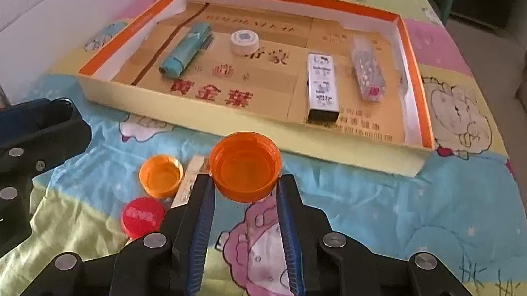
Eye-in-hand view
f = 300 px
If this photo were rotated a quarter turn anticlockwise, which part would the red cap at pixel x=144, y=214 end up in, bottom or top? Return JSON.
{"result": "bottom"}

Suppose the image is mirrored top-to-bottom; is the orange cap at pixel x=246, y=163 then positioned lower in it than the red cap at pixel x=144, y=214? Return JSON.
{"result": "yes"}

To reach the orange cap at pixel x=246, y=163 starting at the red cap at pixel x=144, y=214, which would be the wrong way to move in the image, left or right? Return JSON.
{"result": "left"}

